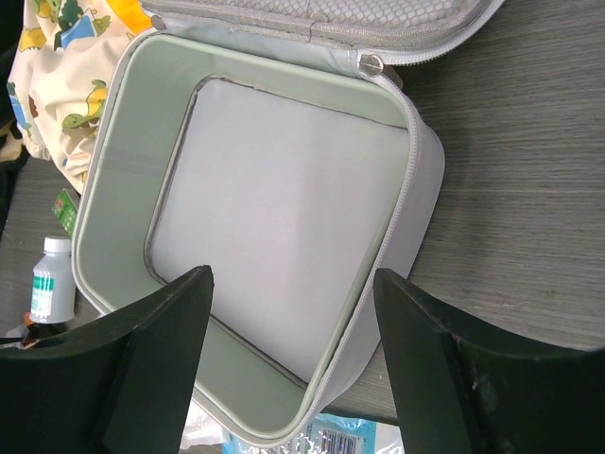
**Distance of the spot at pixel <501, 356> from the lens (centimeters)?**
Roughly 6.0 centimetres

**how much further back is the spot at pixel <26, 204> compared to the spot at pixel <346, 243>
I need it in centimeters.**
Roughly 26.2 centimetres

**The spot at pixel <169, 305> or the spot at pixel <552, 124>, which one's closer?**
The spot at pixel <169, 305>

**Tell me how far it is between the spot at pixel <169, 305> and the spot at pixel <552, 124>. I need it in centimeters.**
Roughly 23.4 centimetres

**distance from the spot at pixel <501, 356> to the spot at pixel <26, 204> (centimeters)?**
Roughly 64.2 centimetres

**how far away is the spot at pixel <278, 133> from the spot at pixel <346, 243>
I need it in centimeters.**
Roughly 10.8 centimetres

